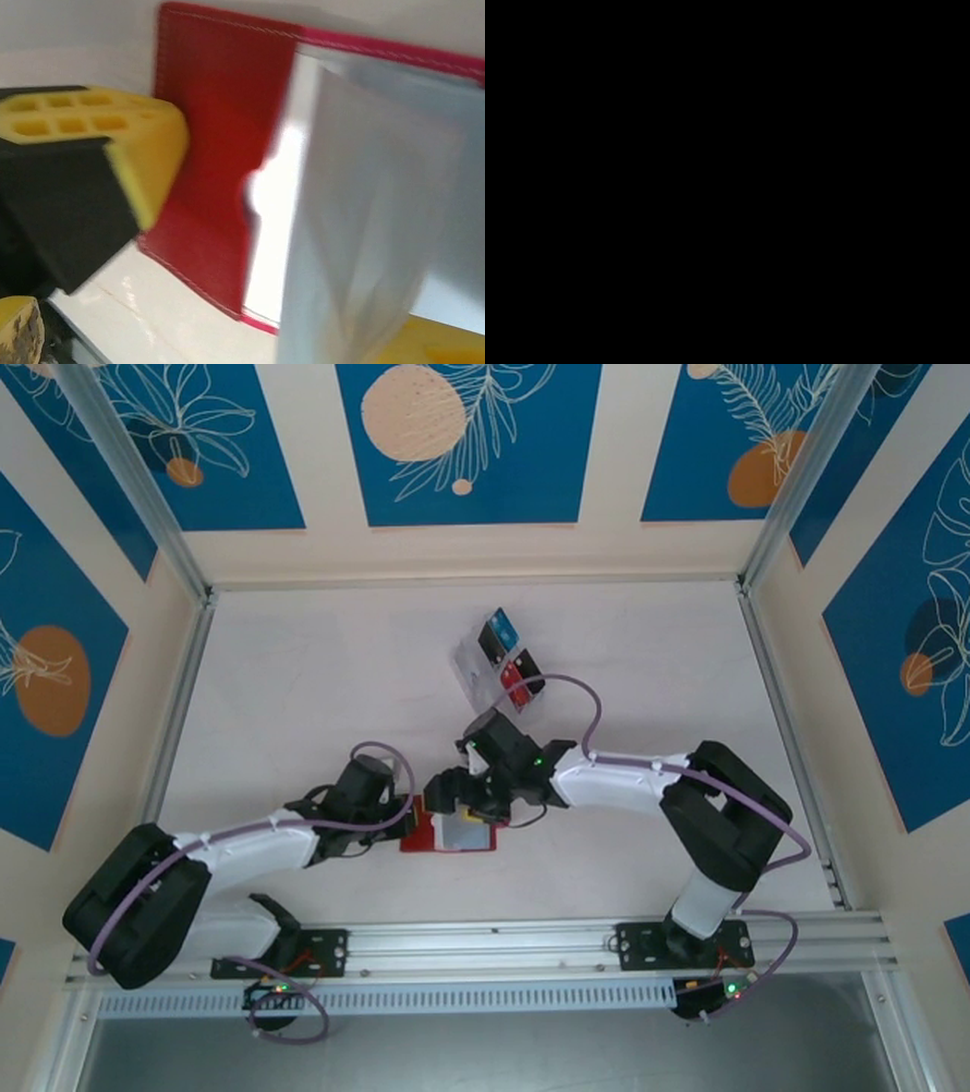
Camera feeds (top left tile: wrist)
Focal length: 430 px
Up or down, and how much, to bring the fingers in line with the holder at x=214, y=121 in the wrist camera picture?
Up: 1.9 cm.
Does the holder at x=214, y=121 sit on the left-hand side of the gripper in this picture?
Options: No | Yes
No
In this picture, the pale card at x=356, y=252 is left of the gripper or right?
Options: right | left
right
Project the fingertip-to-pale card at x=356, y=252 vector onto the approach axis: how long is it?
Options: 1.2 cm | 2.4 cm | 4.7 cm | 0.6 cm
2.4 cm
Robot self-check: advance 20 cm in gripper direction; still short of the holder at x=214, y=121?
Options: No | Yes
No
